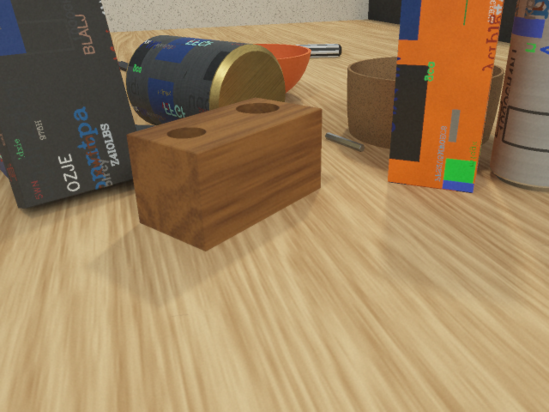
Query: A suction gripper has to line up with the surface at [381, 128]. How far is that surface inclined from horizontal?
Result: roughly 85 degrees
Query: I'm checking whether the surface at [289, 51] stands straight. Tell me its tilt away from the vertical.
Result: roughly 12 degrees
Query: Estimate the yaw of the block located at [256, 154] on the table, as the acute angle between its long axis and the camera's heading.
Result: roughly 40 degrees
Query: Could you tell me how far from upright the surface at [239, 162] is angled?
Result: roughly 0 degrees
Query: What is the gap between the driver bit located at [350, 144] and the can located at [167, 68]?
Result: roughly 3.7 cm
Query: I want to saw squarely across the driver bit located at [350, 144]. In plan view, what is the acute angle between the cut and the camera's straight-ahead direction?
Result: roughly 56 degrees
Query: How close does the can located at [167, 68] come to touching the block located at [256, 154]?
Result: roughly 3.1 cm
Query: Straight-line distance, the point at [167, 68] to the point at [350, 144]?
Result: roughly 14.2 cm
